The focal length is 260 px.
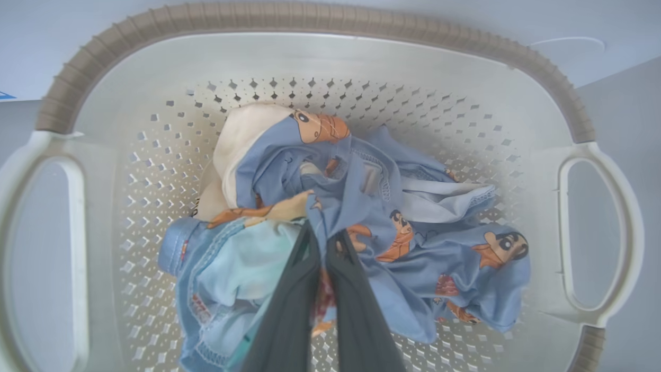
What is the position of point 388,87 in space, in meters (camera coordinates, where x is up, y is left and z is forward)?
(0.060, -0.035, 0.159)

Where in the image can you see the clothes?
(394, 227)

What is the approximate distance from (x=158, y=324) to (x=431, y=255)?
184 mm

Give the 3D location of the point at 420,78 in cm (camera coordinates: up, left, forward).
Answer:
(6.3, -5.3, 15.3)

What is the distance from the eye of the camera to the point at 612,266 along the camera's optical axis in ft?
0.465

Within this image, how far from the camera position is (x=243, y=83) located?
141 millimetres

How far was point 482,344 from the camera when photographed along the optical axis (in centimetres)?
19.3

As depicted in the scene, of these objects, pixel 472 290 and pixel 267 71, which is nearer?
pixel 267 71

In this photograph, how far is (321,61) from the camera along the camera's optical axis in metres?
0.135

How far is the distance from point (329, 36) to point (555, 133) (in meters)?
0.146

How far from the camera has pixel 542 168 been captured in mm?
168

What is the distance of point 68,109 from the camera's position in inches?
4.06

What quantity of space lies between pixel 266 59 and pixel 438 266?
0.579 feet

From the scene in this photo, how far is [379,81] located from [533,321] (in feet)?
0.623

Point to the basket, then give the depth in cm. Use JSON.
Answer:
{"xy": [320, 57], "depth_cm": 13.3}

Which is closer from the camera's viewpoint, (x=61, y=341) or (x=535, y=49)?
(x=61, y=341)

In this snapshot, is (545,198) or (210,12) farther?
(545,198)

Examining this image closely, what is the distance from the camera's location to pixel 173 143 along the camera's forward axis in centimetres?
15.4

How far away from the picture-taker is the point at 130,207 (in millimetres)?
144
